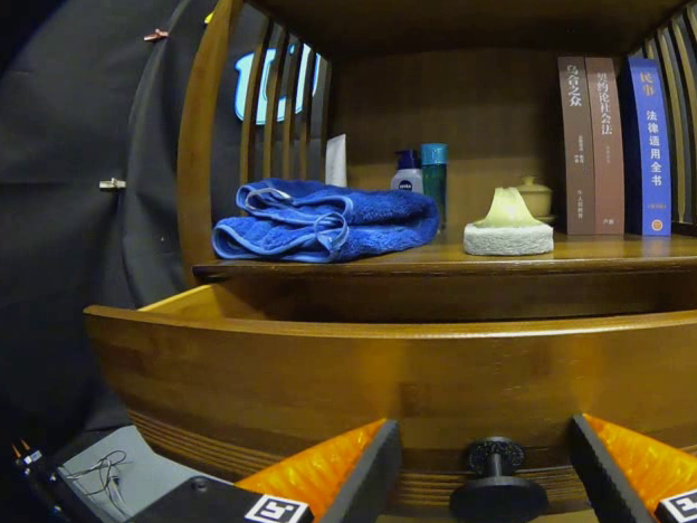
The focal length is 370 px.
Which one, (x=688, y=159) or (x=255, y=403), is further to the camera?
(x=688, y=159)

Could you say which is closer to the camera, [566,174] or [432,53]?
[566,174]

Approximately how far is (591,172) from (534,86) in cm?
25.8

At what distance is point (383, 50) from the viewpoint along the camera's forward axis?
551 mm

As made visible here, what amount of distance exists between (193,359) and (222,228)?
0.647ft

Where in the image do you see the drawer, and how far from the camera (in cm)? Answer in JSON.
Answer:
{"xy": [487, 376], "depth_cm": 12.3}

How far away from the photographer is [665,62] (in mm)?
289

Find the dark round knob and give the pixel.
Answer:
(495, 484)

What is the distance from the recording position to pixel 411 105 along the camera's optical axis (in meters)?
0.566

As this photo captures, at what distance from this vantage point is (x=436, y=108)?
55.2cm

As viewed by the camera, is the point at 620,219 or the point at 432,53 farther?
the point at 432,53

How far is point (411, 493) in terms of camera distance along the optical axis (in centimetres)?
14.0

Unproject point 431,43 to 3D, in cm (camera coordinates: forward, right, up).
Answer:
(50.7, 9.9, 42.3)

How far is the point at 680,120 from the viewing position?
0.950ft

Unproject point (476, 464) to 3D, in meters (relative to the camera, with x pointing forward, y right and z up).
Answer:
(0.120, 0.044, -0.094)

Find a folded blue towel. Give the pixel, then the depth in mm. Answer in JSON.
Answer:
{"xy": [325, 222], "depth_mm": 305}

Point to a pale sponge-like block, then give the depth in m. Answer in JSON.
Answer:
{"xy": [509, 227], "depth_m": 0.254}

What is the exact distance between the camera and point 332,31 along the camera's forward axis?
47.2cm

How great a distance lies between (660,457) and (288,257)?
286mm

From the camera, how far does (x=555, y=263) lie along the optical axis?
0.724 ft

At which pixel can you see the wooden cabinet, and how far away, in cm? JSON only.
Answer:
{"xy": [201, 135], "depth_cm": 32.0}

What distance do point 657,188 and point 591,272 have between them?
0.751 feet
